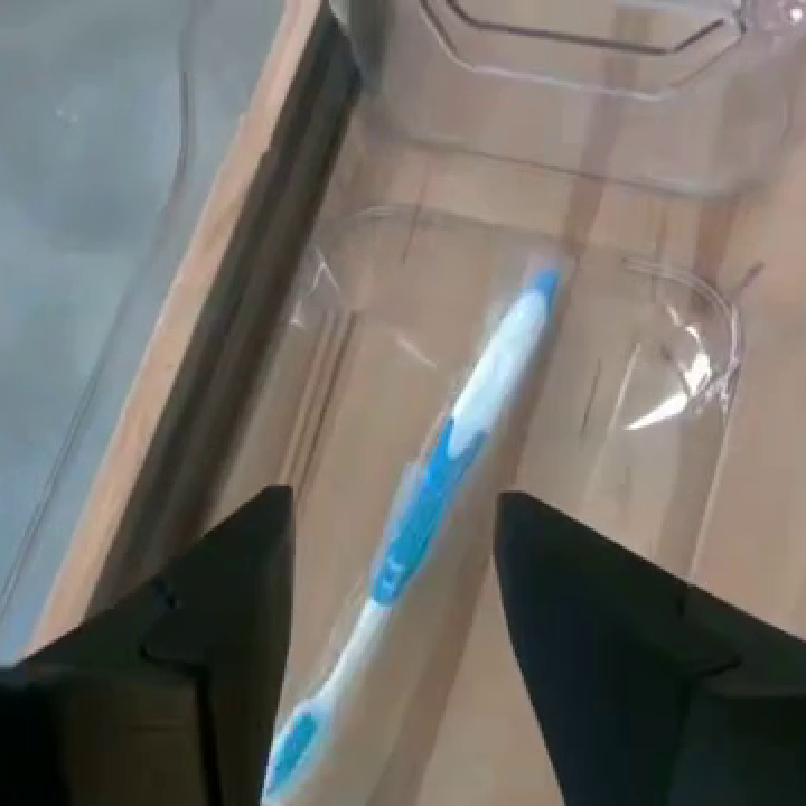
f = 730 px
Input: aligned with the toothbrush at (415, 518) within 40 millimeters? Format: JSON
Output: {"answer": false}
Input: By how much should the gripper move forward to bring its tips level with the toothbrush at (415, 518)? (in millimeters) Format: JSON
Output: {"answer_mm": 116}
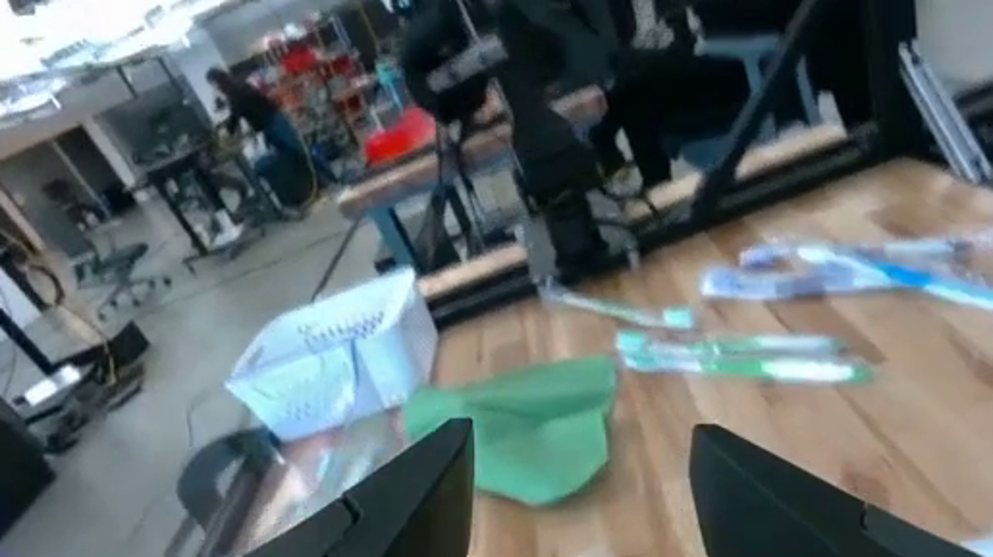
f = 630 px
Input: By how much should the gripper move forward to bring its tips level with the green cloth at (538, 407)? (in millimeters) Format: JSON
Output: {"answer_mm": 369}
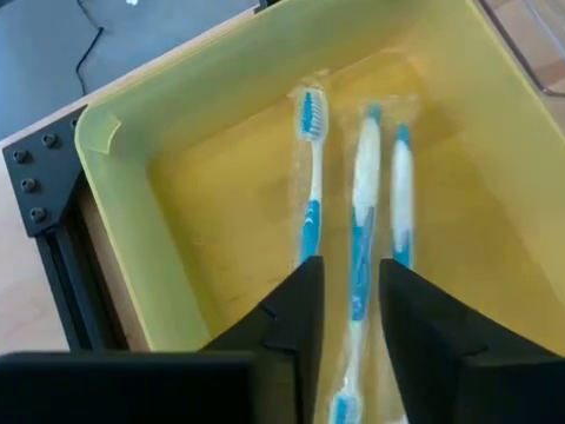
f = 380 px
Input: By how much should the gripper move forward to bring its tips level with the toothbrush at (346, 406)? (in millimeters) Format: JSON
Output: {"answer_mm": 52}
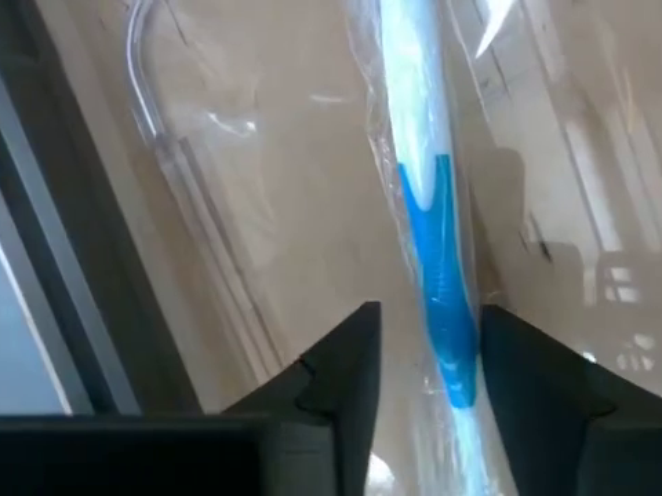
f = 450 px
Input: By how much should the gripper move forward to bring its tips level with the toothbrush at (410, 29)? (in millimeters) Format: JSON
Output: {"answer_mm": 10}
